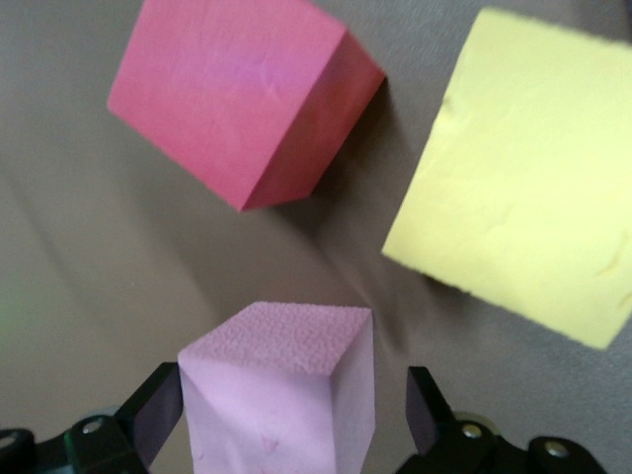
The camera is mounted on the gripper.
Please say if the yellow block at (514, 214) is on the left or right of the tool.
right
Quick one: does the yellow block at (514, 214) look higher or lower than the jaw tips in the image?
higher
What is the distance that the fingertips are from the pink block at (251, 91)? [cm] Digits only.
11.9
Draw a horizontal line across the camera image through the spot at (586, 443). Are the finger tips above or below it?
above
